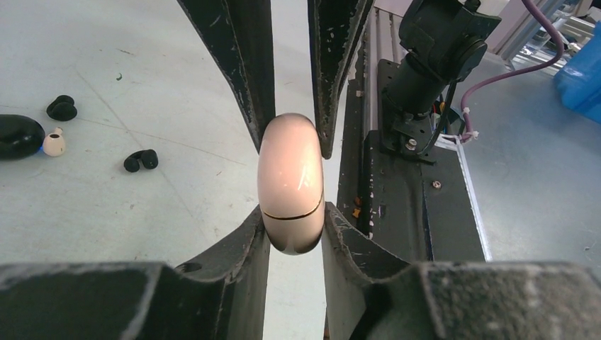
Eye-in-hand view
A hand reaching in from which edge of the photo is more likely to knock the black case at x=17, y=135, left or right?
left
If we cropped this photo down to only its left half, would the part of the black case at x=17, y=135 still be in it?
yes
